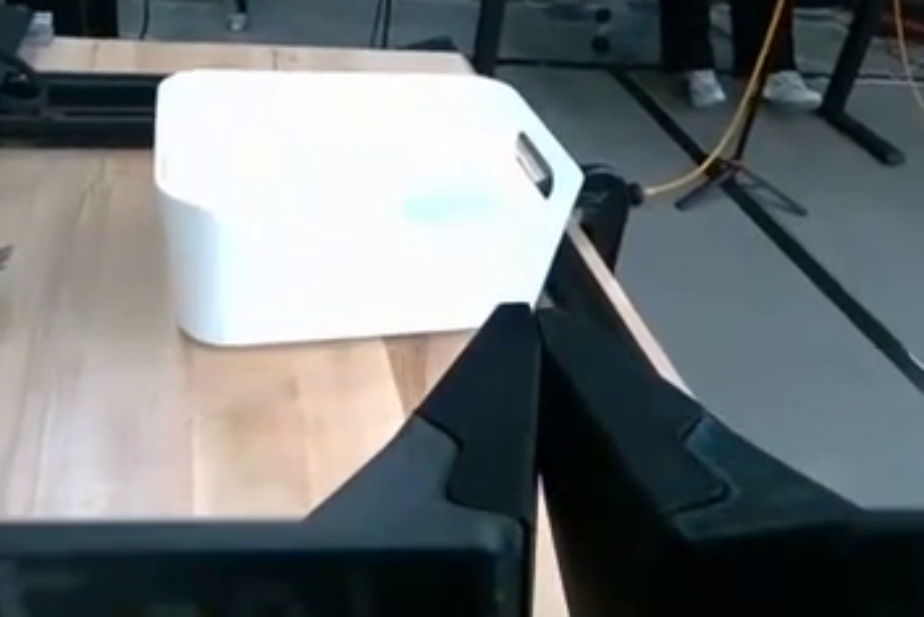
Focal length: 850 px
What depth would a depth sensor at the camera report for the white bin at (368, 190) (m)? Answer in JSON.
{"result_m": 0.499}
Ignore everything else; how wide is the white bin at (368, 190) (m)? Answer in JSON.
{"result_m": 0.179}
